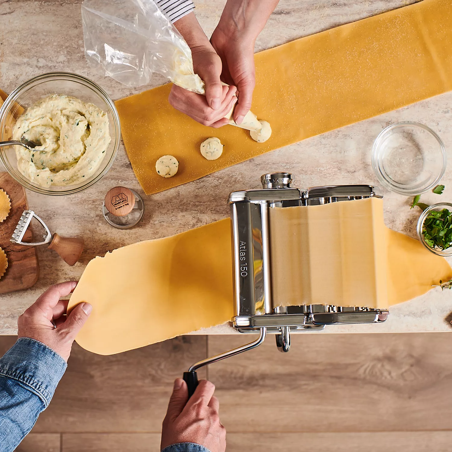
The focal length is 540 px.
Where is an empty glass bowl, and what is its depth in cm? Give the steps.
Position in the image: (409, 158)
Endpoints: (375, 140), (441, 177)
Span in pixels = sqrt((441 - 375)^2 + (177 - 140)^2) = 76 px
Real span ≈ 11.5 cm
Distance = focal length * real span / span in pixels = 540 * 11.5 / 76 = 81.7 cm
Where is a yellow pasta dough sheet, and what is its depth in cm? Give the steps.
Position in the image: (158, 289)
Endpoints: (77, 335), (231, 256)
Span in pixels = sqrt((231 - 77)^2 + (335 - 256)^2) = 173 px
Real span ≈ 25.6 cm
Distance = focal length * real span / span in pixels = 540 * 25.6 / 173 = 79.9 cm
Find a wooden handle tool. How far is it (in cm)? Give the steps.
Position in the image: (56, 241)
Endpoints: (17, 224), (80, 254)
Span in pixels = sqrt((80 - 17)^2 + (254 - 224)^2) = 70 px
Real span ≈ 10.2 cm
Distance = focal length * real span / span in pixels = 540 * 10.2 / 70 = 78.7 cm
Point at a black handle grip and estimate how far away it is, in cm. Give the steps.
Position in the image: (190, 381)
Endpoints: (190, 372), (191, 395)
Span in pixels = sqrt((191 - 190)^2 + (395 - 372)^2) = 23 px
Real span ≈ 3.5 cm
Distance = focal length * real span / span in pixels = 540 * 3.5 / 23 = 82.2 cm
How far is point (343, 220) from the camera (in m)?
0.668
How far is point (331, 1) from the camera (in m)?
0.820
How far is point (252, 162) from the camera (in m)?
0.819
